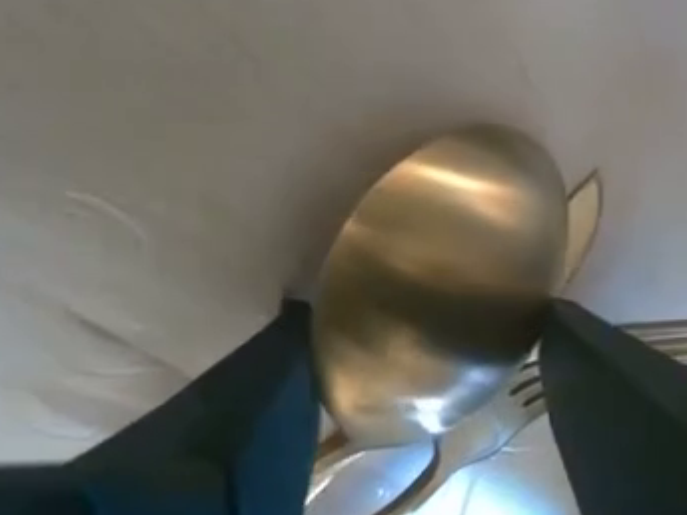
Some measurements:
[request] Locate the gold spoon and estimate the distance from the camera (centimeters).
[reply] column 438, row 268, 9.4cm
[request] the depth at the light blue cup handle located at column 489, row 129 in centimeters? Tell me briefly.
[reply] I don't see any light blue cup handle in this image.
